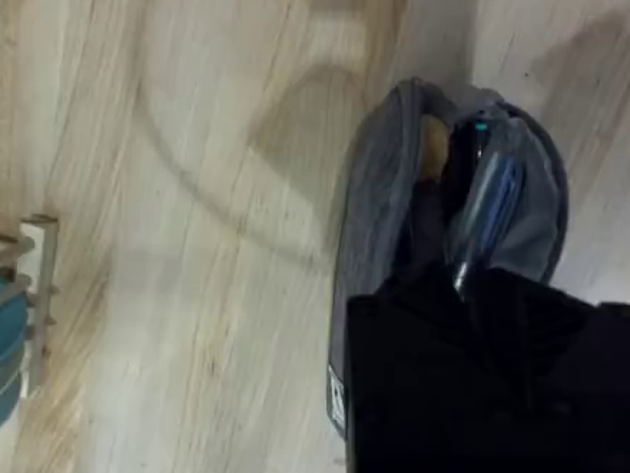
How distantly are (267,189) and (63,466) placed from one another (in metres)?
0.266

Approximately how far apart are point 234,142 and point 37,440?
0.270 metres

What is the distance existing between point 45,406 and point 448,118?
1.116 feet

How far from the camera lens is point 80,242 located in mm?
341

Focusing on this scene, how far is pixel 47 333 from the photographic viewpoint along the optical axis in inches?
14.30

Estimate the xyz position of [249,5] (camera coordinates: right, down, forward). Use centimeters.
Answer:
(-3.6, -12.8, 29.0)

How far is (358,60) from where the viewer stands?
294 mm

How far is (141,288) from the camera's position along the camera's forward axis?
1.140 ft

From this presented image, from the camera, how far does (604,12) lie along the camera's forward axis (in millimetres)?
276

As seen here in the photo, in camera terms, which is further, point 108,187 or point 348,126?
point 108,187

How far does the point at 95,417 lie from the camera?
15.02 inches

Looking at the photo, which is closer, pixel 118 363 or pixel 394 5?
pixel 394 5

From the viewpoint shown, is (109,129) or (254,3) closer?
(254,3)

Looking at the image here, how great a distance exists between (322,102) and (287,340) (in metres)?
0.156

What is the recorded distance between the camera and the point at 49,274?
0.346 m

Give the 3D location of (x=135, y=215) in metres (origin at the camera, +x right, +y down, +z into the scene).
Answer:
(-0.113, -0.013, 0.332)

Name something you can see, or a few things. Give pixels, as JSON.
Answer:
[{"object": "pen", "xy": [483, 214]}, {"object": "open bag", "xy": [381, 215]}]

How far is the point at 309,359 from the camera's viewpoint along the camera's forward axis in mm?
353
